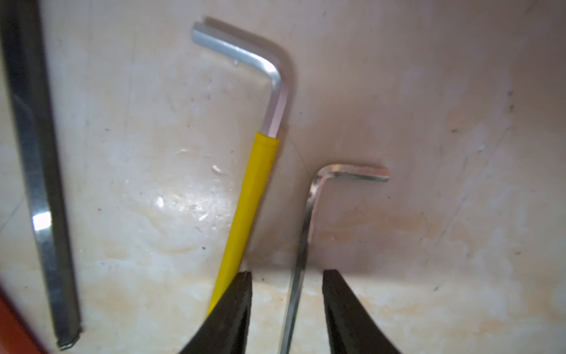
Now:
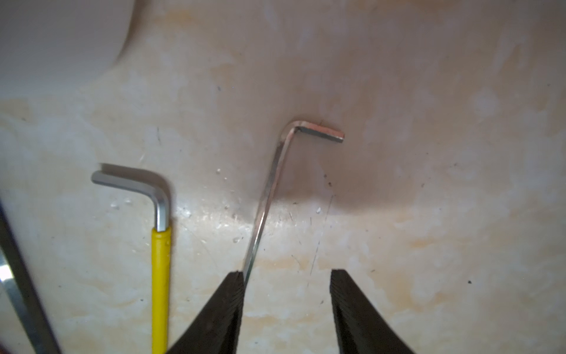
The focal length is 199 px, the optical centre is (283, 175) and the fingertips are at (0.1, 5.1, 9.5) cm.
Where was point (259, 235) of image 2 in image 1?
[389, 172]
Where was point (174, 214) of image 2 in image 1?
[288, 118]
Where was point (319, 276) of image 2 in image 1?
[446, 250]
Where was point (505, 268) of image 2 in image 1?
out of view
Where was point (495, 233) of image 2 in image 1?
out of view
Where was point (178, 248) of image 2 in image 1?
[276, 176]
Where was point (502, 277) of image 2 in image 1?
out of view
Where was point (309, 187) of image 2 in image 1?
[481, 109]
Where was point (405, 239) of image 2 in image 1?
out of view
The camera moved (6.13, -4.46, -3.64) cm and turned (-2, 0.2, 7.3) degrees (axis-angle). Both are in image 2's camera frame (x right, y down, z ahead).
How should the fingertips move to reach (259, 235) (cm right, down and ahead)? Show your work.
Same point in image 1: (389, 172)
Lens distortion: small
Corrected for the turn = (389, 172) rotated by (2, -0.2, -7.3) degrees = (387, 152)
Parallax in x = 387 - 259 = 128 px
Pixels from centre = 387 - 283 = 104 px
Depth = (focal length * move right - pixels from centre * move ahead) / parallax = (199 * 6.13 - 104 * (-3.64)) / 128 = (1219.87 - (-378.56)) / 128 = 1598.43 / 128 = 12.5 cm
Right of the camera: about -1.5 cm
Down from the camera: about 3.5 cm
From the fingertips = (right, down, depth) - fingertips = (-1.5, 3.5, 12.5) - (0.1, 5.1, 9.5) = (-1.6, -1.6, 3.0) cm
Between the fingers? no
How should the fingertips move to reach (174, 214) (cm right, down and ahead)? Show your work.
Same point in image 1: (288, 118)
Lens distortion: small
Corrected for the turn = (288, 118) rotated by (2, -0.2, -7.3) degrees = (280, 110)
Parallax in x = 280 - 174 = 106 px
Pixels from centre = 280 - 283 = -3 px
Depth = (focal length * move right - pixels from centre * move ahead) / parallax = (199 * 6.13 - (-3) * (-3.64)) / 106 = (1219.87 - 10.92) / 106 = 1208.95 / 106 = 11.4 cm
Right of the camera = (x - centre x) * depth / focal length = (174 - 283) * 11.4 / 199 = -6.2 cm
Down from the camera = (y - centre y) * depth / focal length = (214 - 175) * 11.4 / 199 = 2.2 cm
From the fingertips = (right, down, depth) - fingertips = (-6.2, 2.2, 11.4) - (0.1, 5.1, 9.5) = (-6.3, -2.9, 1.9) cm
Between the fingers? no
